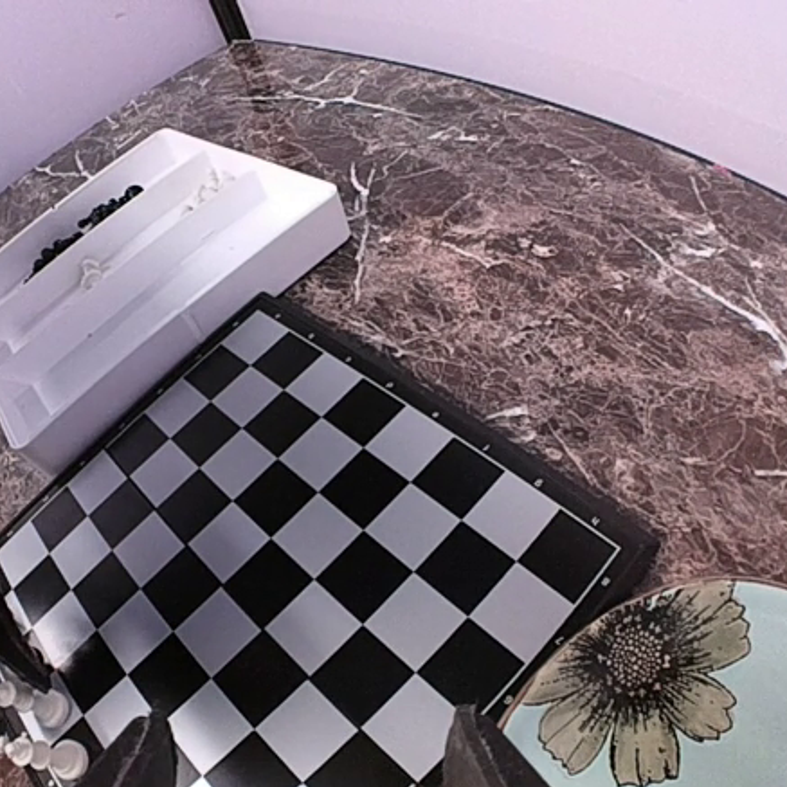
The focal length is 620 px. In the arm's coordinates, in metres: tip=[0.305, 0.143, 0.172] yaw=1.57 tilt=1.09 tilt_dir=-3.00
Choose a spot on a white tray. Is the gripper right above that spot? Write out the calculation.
White tray: pixel (226, 226)
Going straight down, the gripper lands at: (412, 784)
Gap right in the image ~ -0.111 m
Gap up in the image ~ 0.397 m
Image right, in the arm's axes = (cos(yaw), sin(yaw)) = (cos(1.57), sin(1.57)) = (0.001, 1.000)
Image up, in the arm's axes = (-sin(yaw), cos(yaw)) = (-1.000, 0.001)
Move = gap right * image right + gap up * image up = -0.111 * (0.001, 1.000) + 0.397 * (-1.000, 0.001) = (-0.397, -0.111) m
Target = tip + move = (0.305, 0.143) + (-0.397, -0.111) = (-0.092, 0.032) m
Distance to move = sqrt((-0.397)**2 + (-0.111)**2) = 0.412 m
Lined up (within 0.02 m)? 0.412 >= 0.02, so no
